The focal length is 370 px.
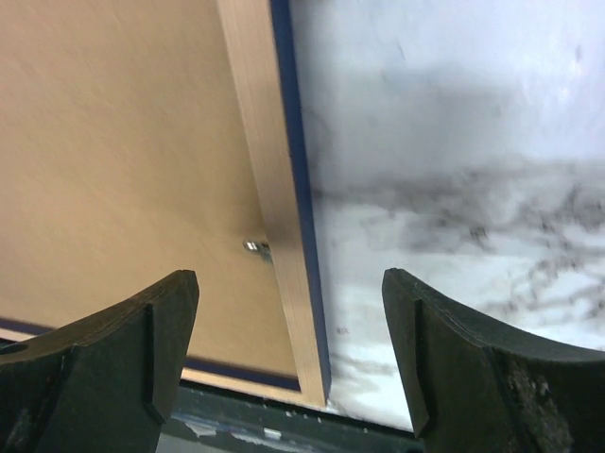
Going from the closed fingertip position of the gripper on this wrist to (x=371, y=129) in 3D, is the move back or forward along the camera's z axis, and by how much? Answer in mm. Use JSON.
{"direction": "back", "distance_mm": 20}

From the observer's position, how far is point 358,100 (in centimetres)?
12.4

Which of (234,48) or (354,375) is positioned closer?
(234,48)

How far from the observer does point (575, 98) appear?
0.106m

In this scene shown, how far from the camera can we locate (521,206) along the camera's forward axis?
13.2 centimetres

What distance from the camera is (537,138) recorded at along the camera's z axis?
11.6cm

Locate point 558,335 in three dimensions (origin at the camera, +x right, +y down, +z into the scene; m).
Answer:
(0.116, 0.049, 0.168)

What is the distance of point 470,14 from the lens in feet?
0.329

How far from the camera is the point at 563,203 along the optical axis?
0.127 metres

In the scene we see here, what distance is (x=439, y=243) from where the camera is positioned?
0.501 ft

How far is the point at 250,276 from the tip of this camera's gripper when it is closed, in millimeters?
55

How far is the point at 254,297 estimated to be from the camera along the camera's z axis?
21.0 centimetres

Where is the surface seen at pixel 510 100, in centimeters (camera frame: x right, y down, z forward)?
(6.2, -3.9, 11.1)

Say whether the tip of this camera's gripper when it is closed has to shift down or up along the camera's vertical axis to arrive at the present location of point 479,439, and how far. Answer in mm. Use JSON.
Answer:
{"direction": "down", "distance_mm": 21}

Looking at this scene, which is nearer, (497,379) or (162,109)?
(497,379)

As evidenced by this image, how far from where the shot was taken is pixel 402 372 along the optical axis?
0.407 ft

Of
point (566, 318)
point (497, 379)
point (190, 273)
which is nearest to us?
point (497, 379)

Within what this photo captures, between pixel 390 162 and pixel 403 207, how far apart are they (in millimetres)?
20

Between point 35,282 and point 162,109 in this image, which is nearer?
point 162,109

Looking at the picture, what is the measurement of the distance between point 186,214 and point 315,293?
7.3cm

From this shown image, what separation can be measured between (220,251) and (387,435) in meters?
0.201

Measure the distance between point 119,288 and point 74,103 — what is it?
0.130 meters

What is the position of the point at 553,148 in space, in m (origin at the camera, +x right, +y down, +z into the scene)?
(0.079, -0.025, 0.117)

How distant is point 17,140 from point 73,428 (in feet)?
0.547

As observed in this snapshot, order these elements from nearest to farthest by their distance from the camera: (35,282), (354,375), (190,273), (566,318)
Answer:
1. (190,273)
2. (566,318)
3. (354,375)
4. (35,282)

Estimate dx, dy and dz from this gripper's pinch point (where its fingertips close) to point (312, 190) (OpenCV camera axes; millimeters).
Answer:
(9, -35, 3)

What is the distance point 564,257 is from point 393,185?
0.072 m
